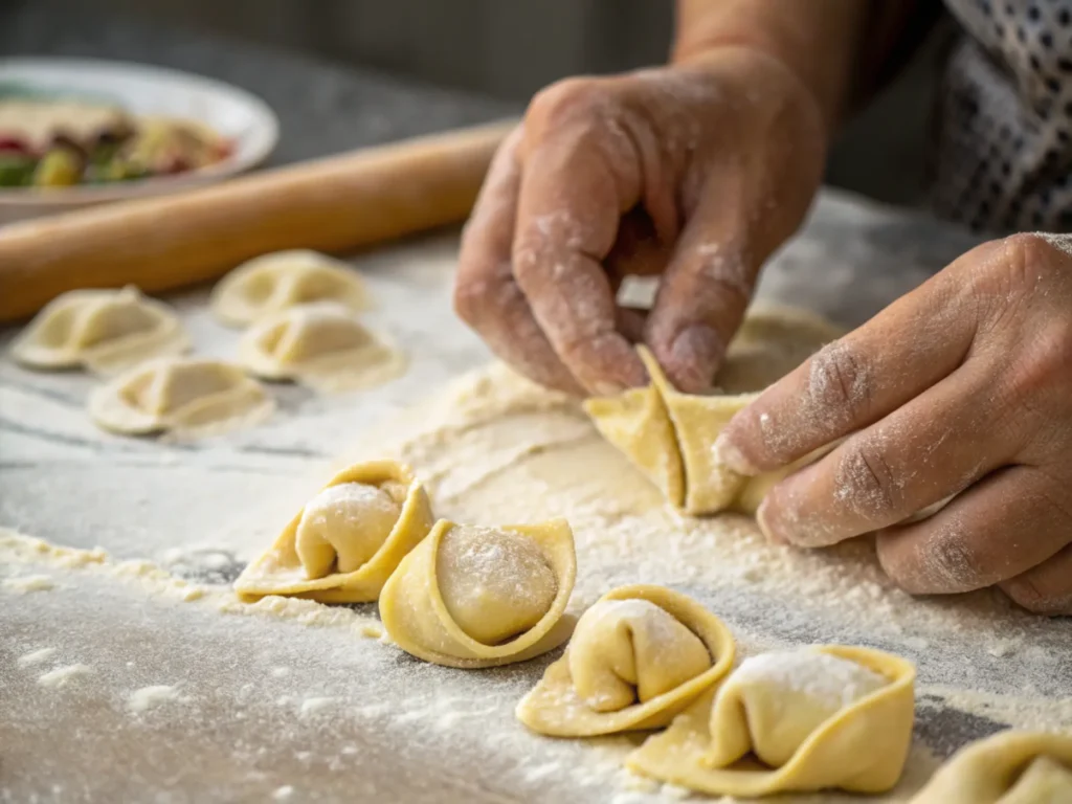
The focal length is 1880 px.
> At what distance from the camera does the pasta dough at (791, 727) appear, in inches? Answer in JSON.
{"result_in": 13.0}
